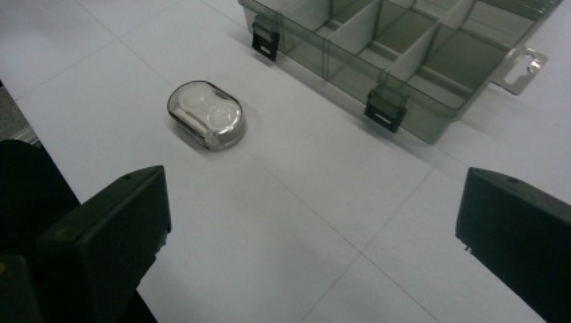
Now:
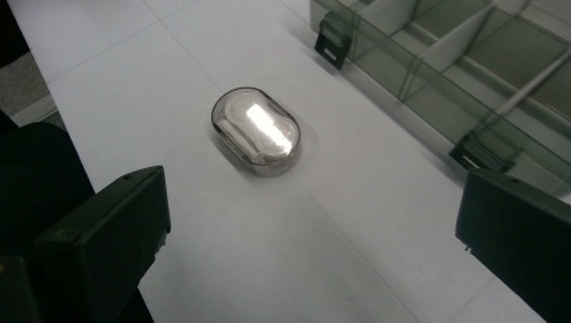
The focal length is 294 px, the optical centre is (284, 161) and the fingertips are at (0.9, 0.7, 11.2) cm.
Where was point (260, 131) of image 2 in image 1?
[209, 113]
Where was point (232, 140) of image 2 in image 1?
[186, 123]
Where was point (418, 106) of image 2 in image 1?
[337, 81]
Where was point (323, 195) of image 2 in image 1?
[267, 159]
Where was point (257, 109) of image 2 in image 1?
[206, 97]
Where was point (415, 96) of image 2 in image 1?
[336, 74]
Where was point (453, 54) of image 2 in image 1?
[361, 38]
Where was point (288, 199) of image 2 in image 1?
[238, 166]
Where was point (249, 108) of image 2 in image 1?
[199, 97]
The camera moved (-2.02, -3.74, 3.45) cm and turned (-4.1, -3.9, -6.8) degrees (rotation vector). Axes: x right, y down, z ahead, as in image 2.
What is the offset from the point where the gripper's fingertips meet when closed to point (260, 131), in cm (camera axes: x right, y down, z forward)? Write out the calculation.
Same point in image 1: (209, 113)
Lens distortion: small
Corrected for the turn = (209, 113) rotated by (4.1, 3.9, 6.8) degrees = (236, 85)
Parallax in y = 85 - 131 = -46 px
Pixels from centre = 85 - 161 = -76 px
Depth = (focal length · move down - pixels from centre · move ahead) / parallax = (294 · (-3.74) - (-76) · 3.45) / (-46) = (-1099.56 - (-262.2)) / (-46) = -837.36 / (-46) = 18.2 cm
Right of the camera = (x - centre x) · depth / focal length = (260 - 284) · 18.2 / 294 = -1.5 cm
Down from the camera = (y - centre y) · depth / focal length = (131 - 161) · 18.2 / 294 = -1.9 cm
Offset = (right, down, depth) - fingertips = (-1.5, -1.9, 18.2) - (0.9, 0.7, 11.2) = (-2.4, -2.6, 7.0) cm
Between the fingers? no
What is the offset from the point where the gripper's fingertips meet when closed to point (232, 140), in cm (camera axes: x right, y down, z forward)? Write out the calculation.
Same point in image 1: (186, 123)
Lens distortion: small
Corrected for the turn = (186, 123) rotated by (4.1, 3.9, 6.8) degrees = (213, 92)
Parallax in y = 92 - 140 = -48 px
Pixels from centre = 92 - 161 = -69 px
Depth = (focal length · move down - pixels from centre · move ahead) / parallax = (294 · (-3.74) - (-69) · 3.45) / (-48) = (-1099.56 - (-238.05)) / (-48) = -861.51 / (-48) = 17.9 cm
Right of the camera = (x - centre x) · depth / focal length = (232 - 284) · 17.9 / 294 = -3.2 cm
Down from the camera = (y - centre y) · depth / focal length = (140 - 161) · 17.9 / 294 = -1.3 cm
Offset = (right, down, depth) - fingertips = (-3.2, -1.3, 17.9) - (0.9, 0.7, 11.2) = (-4.1, -2.0, 6.7) cm
Between the fingers? no
